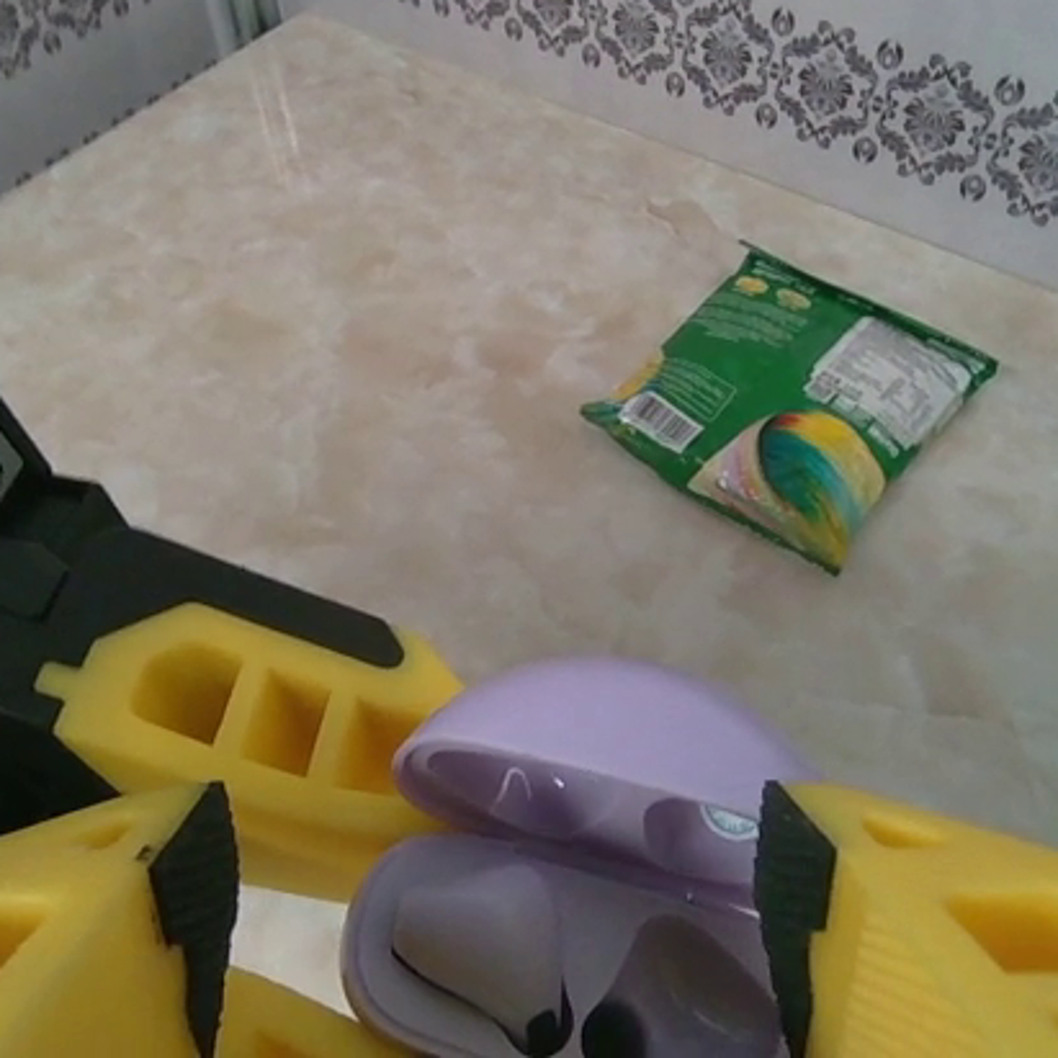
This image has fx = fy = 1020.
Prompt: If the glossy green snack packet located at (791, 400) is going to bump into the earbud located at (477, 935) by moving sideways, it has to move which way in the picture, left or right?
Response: Left

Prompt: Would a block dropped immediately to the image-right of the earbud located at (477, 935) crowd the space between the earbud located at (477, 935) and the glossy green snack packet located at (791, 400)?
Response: Yes

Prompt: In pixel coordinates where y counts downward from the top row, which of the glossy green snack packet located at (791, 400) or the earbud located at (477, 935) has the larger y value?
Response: The earbud

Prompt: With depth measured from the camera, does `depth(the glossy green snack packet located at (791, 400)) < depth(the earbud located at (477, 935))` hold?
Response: No

